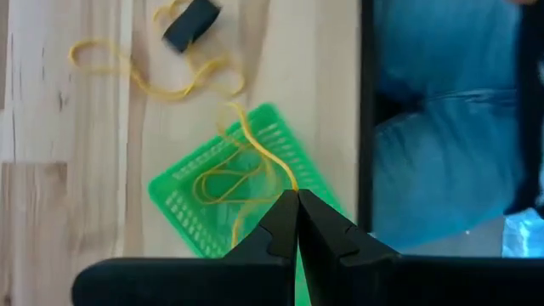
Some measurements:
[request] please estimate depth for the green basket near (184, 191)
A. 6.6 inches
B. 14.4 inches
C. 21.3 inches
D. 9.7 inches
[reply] D
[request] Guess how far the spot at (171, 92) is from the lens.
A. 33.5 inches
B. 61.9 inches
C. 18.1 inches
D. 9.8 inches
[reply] D
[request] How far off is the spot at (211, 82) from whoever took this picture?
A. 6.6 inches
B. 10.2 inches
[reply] B
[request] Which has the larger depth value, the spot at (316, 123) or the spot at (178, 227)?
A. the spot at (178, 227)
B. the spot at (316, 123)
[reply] B
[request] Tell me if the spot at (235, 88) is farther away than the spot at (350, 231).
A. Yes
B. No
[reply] A
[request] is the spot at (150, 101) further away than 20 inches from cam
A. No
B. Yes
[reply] A
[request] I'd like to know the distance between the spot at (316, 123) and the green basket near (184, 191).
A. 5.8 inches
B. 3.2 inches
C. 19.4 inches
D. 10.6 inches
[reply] A
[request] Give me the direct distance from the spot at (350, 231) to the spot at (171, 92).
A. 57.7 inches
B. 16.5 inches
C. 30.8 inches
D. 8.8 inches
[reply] D
